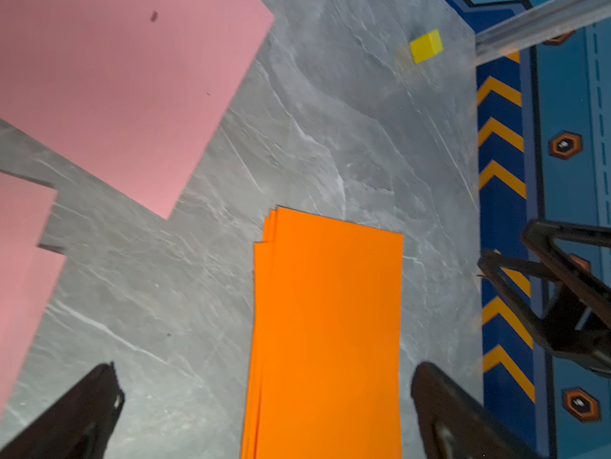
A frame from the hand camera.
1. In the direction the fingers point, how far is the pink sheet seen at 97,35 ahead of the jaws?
17.0 cm.
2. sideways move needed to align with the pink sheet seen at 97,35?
Left 11.3 cm.
